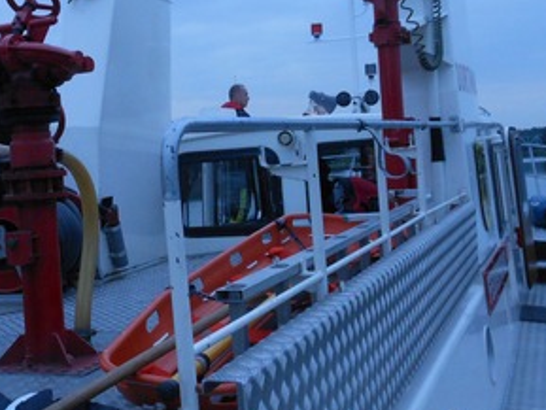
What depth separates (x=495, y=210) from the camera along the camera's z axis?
7305mm

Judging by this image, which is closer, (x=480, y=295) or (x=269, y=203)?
(x=480, y=295)

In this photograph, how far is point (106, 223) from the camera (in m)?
6.80

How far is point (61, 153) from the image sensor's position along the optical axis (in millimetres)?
4014

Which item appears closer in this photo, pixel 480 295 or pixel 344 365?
pixel 344 365

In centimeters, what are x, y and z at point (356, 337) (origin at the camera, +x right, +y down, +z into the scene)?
(25, 40, 256)

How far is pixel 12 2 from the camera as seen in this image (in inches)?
146

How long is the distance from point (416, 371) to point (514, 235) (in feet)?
17.5

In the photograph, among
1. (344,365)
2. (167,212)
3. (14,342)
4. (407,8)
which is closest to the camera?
(167,212)

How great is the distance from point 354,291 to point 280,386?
31.1 inches

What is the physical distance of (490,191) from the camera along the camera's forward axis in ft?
23.1

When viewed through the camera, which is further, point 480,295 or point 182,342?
point 480,295

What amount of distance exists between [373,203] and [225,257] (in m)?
2.72

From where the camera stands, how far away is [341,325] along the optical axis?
2.39 metres

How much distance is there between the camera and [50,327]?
12.5 feet

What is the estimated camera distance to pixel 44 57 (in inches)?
139

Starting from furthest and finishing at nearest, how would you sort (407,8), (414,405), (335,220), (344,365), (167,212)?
(407,8), (335,220), (414,405), (344,365), (167,212)

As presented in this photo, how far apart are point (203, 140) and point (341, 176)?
138 centimetres

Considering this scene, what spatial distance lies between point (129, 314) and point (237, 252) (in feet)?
3.43

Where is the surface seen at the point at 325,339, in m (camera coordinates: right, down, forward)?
(0.14, 0.36, 2.27)

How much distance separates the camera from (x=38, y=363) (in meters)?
3.81

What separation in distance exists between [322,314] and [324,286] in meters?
0.31

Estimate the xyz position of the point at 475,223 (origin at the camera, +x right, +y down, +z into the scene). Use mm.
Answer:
(1393, 121, 5824)
